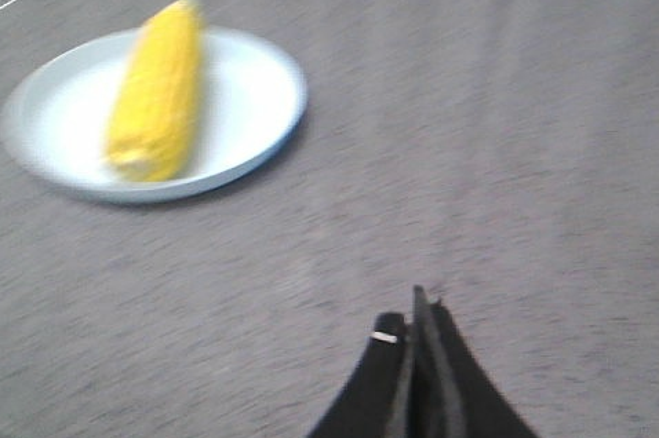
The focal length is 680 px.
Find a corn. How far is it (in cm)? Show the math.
Position in the image: (152, 124)
Opposite edges: (123, 83), (200, 94)
Size in pixels = sqrt((200 - 123)^2 + (94 - 83)^2) = 78 px
True size: about 5.0 cm
Distance from the camera = focal length * true size / size in pixels = 680 * 5.0 / 78 = 43.6 cm
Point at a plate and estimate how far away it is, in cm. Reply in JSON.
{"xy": [54, 120], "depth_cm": 45.9}
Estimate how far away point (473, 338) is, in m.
0.361
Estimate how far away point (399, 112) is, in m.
0.513
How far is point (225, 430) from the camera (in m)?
0.310
